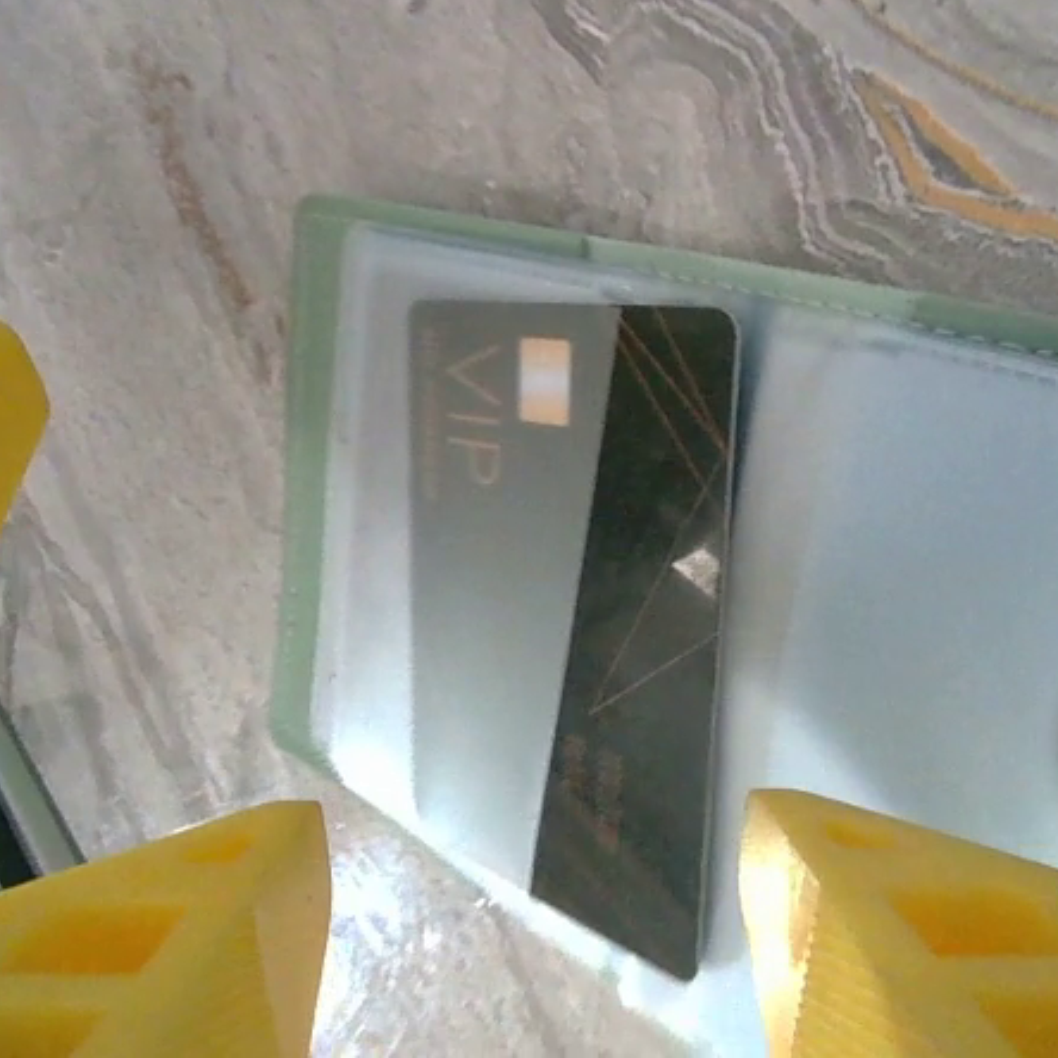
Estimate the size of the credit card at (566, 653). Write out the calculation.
True size ~ 8.8 cm
Edge pixels: (560, 908), (575, 305)
Apparent size = sqrt((575 - 560)**2 + (908 - 305)**2) = 603 px
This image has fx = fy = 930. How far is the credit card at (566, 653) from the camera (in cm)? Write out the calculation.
Depth = focal length * true size / apparent size = 930 * 8.8 / 603 = 13.6 cm
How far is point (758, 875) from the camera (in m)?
0.087
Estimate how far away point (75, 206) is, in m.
0.235
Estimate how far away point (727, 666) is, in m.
0.115
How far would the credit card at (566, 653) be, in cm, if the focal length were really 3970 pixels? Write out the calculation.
Depth = focal length * true size / apparent size = 3970 * 8.8 / 603 = 57.9 cm
